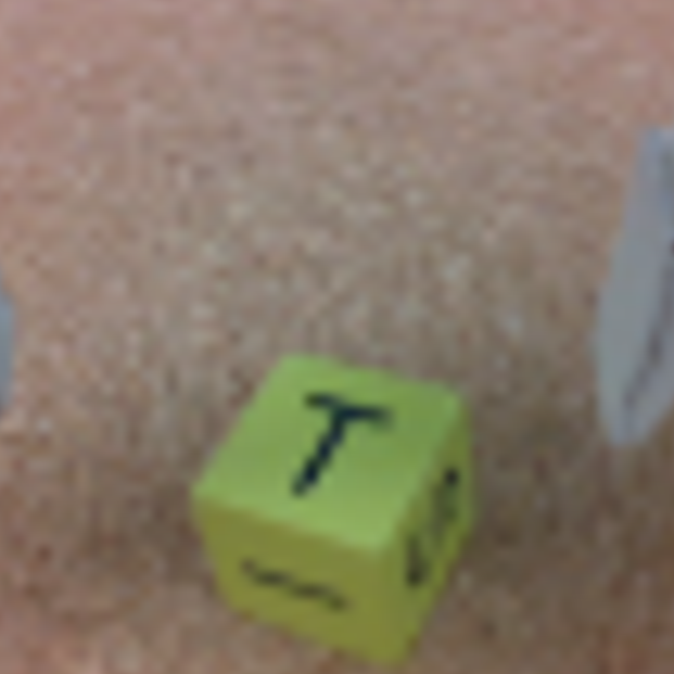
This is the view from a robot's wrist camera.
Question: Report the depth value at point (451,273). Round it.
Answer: 0.29 m.

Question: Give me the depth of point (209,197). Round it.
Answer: 0.32 m.

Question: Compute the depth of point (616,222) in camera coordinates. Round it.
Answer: 0.30 m.

